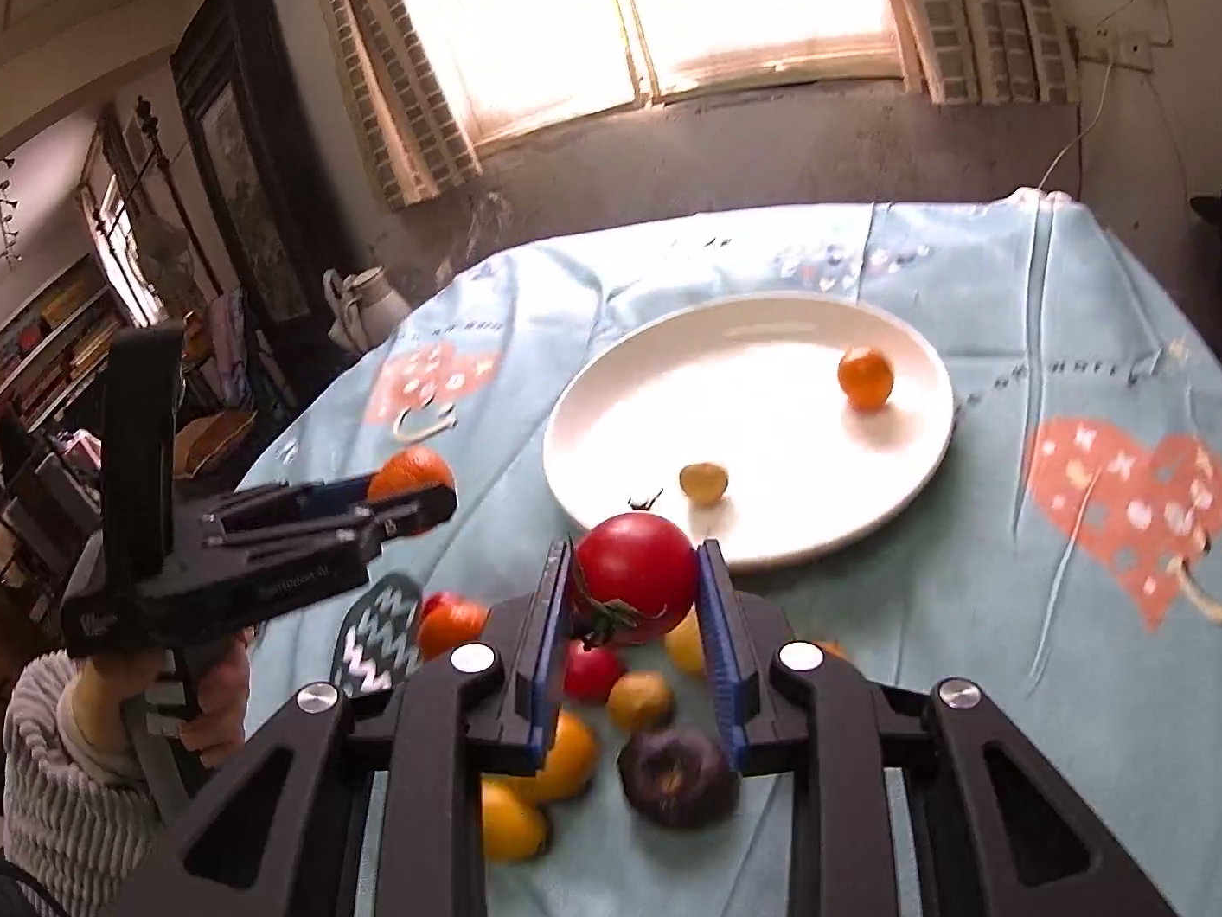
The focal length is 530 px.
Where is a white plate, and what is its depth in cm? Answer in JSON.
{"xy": [734, 383], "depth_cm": 38.1}
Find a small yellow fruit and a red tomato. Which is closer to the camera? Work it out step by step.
Small yellow fruit: pixel (681, 644), depth ≈ 21.4 cm
Red tomato: pixel (638, 567), depth ≈ 11.2 cm
Depths: 11.2 < 21.4
Closer to the camera: red tomato
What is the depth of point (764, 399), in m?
0.359
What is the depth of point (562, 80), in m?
1.076
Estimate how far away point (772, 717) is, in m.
0.067
